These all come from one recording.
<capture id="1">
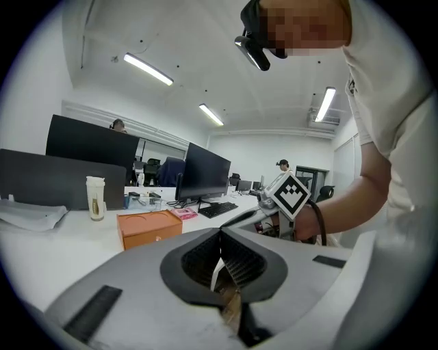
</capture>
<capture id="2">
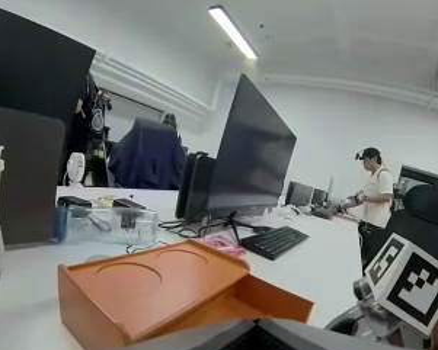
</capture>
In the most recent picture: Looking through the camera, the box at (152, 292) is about 23 centimeters away.
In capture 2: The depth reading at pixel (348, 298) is 42 centimeters.
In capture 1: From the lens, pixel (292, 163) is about 315 centimeters away.
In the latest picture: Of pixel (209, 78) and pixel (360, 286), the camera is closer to pixel (360, 286).
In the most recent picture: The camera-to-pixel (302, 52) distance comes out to 380 centimeters.
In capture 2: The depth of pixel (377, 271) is 18 centimeters.
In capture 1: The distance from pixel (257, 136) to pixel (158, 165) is 367 centimeters.
